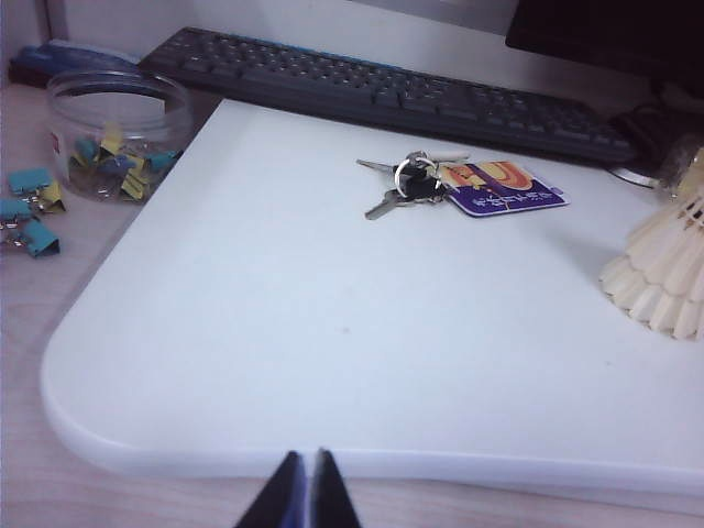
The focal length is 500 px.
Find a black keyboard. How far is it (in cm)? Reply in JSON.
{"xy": [385, 92], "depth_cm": 45.7}
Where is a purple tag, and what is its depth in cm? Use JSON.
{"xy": [457, 185], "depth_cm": 37.8}
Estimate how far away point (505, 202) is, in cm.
37.1
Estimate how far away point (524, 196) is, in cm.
38.7
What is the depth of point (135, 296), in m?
0.231
